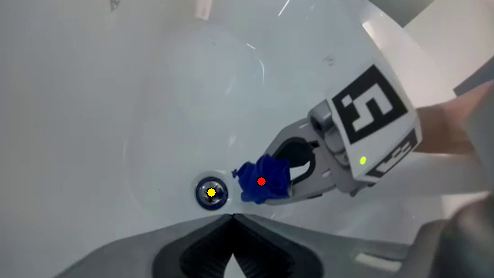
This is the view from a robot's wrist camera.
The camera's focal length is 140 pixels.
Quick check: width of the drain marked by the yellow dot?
About 58 millimetres
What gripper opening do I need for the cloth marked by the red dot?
About 66 millimetres
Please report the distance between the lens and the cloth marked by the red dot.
About 150 millimetres
